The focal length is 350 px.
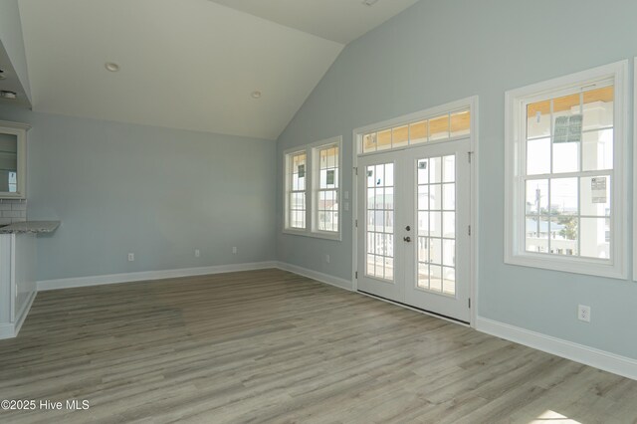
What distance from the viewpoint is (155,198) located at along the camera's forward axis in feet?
20.8

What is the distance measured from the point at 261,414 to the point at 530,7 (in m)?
4.09

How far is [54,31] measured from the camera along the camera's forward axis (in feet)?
14.3

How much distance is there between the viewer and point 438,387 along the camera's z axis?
2525mm

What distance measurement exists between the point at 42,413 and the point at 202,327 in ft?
5.51

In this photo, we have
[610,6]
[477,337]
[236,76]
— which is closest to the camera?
[610,6]

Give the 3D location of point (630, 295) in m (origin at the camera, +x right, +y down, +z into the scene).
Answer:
(2.40, 0.64, 2.72)

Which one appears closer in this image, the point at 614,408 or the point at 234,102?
the point at 614,408

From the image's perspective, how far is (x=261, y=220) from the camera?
7496 mm

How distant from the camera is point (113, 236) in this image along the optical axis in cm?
599

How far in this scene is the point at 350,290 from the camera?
5.50 m

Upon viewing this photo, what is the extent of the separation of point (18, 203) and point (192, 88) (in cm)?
308

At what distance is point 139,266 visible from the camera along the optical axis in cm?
620

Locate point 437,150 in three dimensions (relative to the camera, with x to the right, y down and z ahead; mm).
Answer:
(1404, -723, 4176)

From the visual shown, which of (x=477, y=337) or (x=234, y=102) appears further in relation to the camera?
(x=234, y=102)

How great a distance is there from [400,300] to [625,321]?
234 centimetres

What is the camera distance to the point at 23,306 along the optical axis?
4031mm

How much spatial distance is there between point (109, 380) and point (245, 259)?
468 centimetres

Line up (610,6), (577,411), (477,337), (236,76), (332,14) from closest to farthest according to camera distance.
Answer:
(577,411)
(610,6)
(477,337)
(332,14)
(236,76)

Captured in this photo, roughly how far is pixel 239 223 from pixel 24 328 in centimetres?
394

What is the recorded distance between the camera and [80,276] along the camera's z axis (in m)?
5.72

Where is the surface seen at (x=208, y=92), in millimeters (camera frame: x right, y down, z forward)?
(-1845, -2012, 5934)

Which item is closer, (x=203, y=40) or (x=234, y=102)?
(x=203, y=40)
